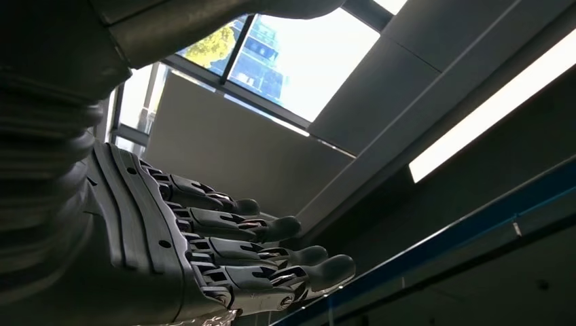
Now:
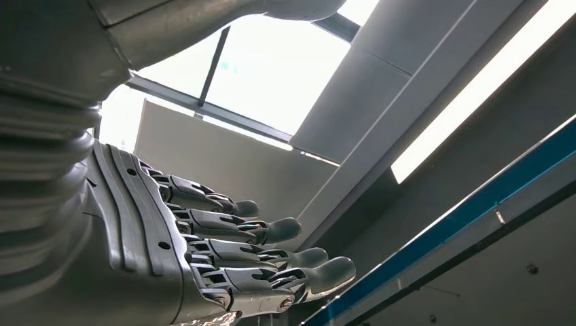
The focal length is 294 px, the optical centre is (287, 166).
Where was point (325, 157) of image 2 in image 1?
[341, 147]
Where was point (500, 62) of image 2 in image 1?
[541, 66]
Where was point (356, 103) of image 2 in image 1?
[380, 96]
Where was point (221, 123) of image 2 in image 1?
[240, 103]
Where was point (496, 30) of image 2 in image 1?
[540, 30]
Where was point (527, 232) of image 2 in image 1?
[543, 246]
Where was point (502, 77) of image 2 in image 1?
[541, 82]
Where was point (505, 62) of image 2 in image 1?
[547, 66]
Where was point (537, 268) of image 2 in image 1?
[548, 284]
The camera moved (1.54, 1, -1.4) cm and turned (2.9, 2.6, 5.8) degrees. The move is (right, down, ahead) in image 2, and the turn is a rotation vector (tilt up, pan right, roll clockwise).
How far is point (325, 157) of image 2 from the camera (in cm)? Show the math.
Match in image 1: (341, 147)
Lens distortion: small
With the camera's turn undone = (341, 147) rotated by (-2.9, -2.6, -5.8) degrees = (326, 157)
Disparity in x = 326 - 325 = 1 px, too small to triangulate
Depth by eye ≈ 361.2 cm
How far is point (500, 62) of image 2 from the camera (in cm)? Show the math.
Match in image 1: (541, 66)
Lens distortion: small
With the camera's turn undone = (541, 66) rotated by (-2.9, -2.6, -5.8) degrees = (505, 63)
Disparity in x = 505 - 500 = 5 px, too small to triangulate
Depth by eye ≈ 164.6 cm
